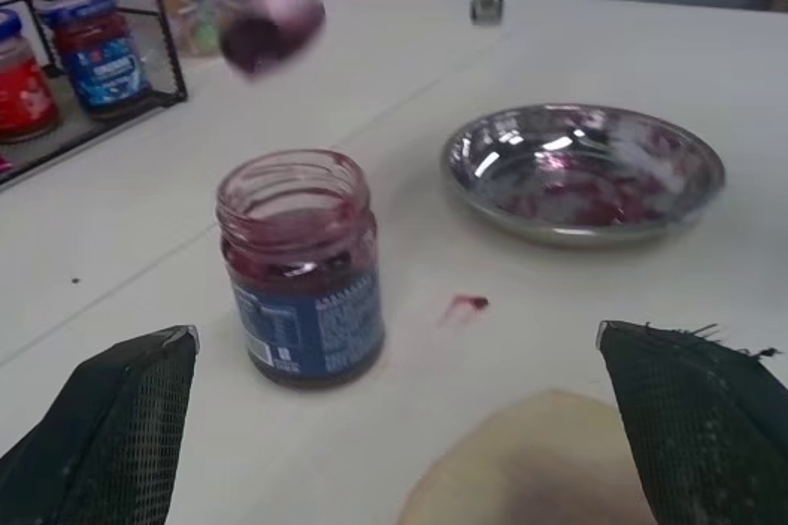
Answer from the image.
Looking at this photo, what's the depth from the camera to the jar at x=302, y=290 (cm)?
20.0
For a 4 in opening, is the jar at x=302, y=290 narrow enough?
yes
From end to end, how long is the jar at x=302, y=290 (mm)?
90
